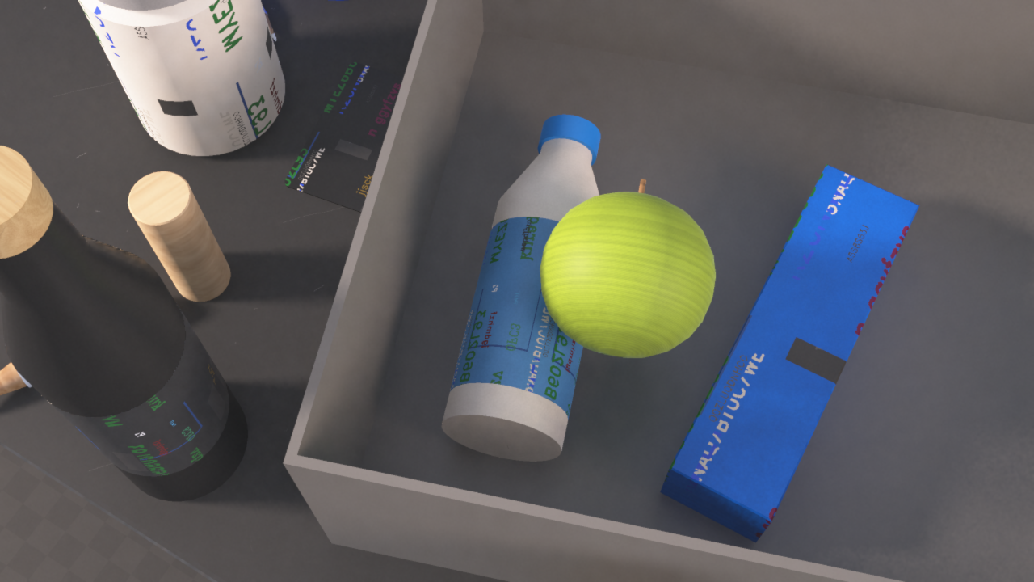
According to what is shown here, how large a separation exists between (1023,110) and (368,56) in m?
0.354

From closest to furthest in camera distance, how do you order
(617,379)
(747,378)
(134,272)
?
(134,272)
(747,378)
(617,379)

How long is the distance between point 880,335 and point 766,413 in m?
0.096

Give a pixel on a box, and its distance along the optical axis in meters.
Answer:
[789, 355], 0.523 meters

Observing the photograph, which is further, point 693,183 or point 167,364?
point 693,183

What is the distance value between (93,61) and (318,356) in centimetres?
30.4

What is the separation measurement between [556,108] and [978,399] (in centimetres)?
26.0

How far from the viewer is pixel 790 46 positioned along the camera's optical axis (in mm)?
608

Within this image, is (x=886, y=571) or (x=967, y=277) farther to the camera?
(x=967, y=277)

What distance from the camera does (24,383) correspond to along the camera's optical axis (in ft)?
1.810

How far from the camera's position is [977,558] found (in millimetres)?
521

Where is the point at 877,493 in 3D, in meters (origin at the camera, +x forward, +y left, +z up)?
(0.534, -0.166, -0.093)

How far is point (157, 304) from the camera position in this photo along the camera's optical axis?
0.421 metres

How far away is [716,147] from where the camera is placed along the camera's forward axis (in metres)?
0.617

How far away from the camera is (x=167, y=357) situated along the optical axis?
0.431 meters

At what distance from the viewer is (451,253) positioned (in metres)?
0.589

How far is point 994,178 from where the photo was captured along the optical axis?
1.995ft

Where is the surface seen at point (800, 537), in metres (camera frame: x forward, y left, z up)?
(0.525, -0.129, -0.112)

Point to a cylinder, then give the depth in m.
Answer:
(179,235), 0.522 m
